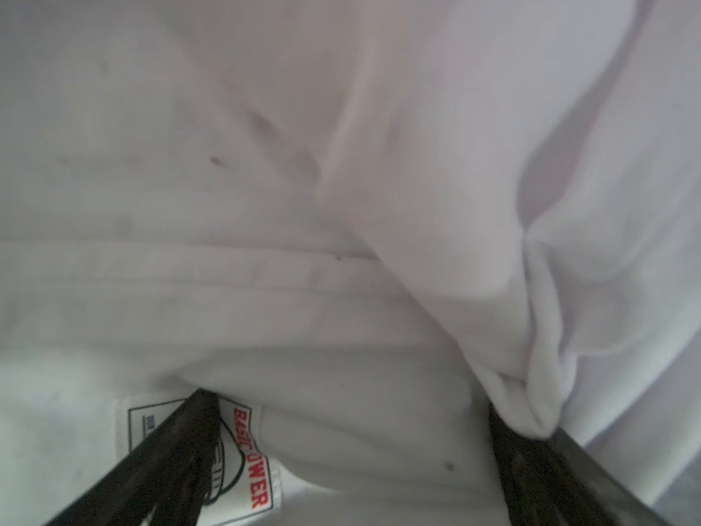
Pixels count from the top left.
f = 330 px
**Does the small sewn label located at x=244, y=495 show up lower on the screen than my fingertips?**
yes

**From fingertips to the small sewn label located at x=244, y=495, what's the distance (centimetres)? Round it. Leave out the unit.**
4

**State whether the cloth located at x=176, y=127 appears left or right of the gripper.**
left

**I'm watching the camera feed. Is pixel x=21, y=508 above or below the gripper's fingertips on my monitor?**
below

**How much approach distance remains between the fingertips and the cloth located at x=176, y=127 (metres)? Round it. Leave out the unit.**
0.02

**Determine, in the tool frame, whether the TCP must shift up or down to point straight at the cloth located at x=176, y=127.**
up

